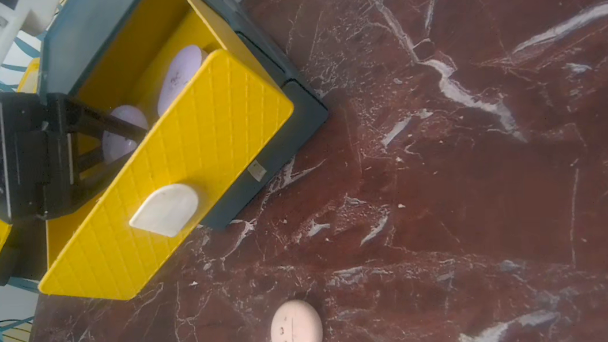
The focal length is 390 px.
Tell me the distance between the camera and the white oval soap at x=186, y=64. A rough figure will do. 289 mm
